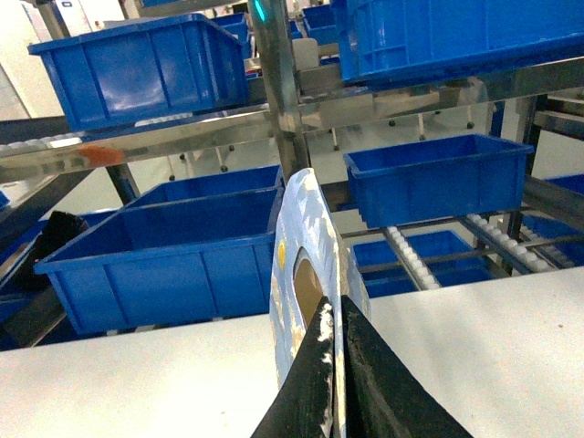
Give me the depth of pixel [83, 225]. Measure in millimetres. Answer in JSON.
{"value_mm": 1172}

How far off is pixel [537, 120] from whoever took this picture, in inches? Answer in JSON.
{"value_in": 43.0}

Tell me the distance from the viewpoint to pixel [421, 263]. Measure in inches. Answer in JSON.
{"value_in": 32.2}

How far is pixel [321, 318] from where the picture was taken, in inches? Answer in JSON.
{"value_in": 3.3}

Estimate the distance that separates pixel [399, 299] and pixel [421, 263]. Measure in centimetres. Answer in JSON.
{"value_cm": 23.3}

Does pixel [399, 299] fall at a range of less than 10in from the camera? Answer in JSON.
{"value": false}

